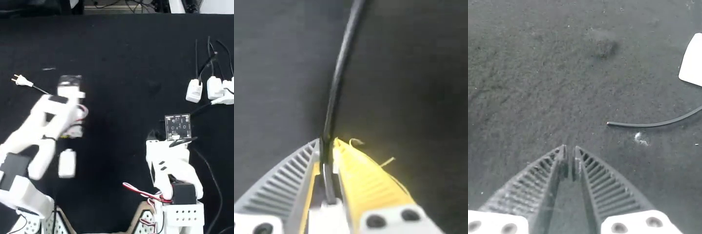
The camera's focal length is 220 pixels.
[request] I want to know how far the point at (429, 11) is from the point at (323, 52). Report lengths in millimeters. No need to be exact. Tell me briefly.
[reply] Just about 49 mm.
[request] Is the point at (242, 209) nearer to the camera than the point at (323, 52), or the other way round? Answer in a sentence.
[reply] The point at (242, 209) is nearer.
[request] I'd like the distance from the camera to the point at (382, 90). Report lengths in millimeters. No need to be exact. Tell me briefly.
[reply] Close to 111 mm.
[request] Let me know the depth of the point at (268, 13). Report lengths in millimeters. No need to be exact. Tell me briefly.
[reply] Estimated at 92 mm.
